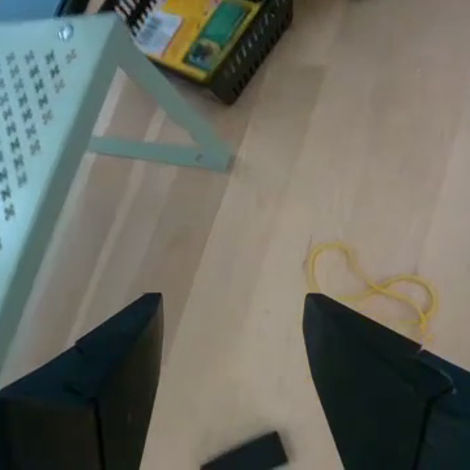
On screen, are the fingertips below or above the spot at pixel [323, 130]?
Below
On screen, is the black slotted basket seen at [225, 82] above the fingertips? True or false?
True
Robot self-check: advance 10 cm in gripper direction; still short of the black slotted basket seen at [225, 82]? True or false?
True
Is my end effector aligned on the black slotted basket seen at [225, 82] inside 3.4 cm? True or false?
False
